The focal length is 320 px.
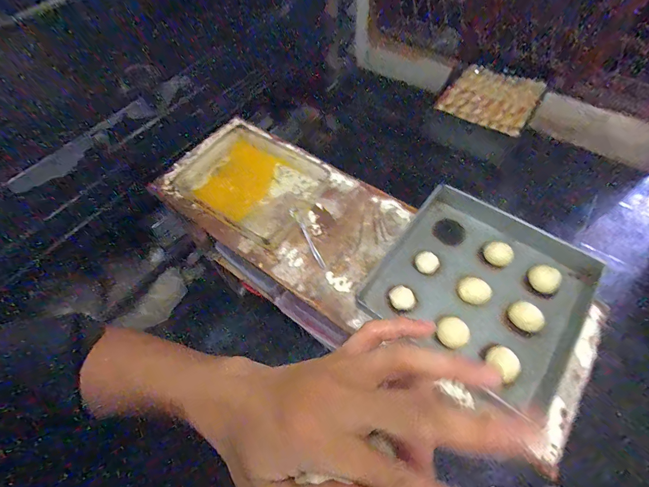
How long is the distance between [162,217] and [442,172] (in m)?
1.470

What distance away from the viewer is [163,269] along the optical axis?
941 mm

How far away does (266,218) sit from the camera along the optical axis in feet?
3.049

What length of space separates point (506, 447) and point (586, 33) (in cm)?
201.7

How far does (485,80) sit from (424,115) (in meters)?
0.542

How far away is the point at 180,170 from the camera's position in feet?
3.162

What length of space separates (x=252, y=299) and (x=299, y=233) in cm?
35.3

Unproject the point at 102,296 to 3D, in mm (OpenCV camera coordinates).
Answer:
(-622, 149, 893)

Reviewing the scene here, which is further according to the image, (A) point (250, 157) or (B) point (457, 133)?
(B) point (457, 133)

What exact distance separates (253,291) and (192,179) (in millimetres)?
403

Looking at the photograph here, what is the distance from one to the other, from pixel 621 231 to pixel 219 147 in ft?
6.625

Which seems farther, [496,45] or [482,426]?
[496,45]

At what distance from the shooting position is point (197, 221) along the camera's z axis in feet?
2.951

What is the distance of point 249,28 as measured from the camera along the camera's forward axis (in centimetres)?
73.9

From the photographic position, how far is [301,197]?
92.0cm

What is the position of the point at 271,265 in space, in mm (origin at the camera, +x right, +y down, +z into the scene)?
(-137, 58, 827)

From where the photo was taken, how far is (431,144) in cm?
167.0

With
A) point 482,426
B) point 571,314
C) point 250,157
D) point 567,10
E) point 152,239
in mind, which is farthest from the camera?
point 567,10

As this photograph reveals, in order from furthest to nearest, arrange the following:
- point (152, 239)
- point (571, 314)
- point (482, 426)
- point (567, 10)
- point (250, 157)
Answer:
point (567, 10), point (250, 157), point (152, 239), point (571, 314), point (482, 426)

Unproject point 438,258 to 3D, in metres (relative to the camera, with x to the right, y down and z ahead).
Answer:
(0.292, 0.038, 0.820)

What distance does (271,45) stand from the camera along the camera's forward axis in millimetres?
841

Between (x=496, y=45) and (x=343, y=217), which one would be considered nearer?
(x=343, y=217)

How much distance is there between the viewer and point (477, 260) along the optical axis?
0.814 metres
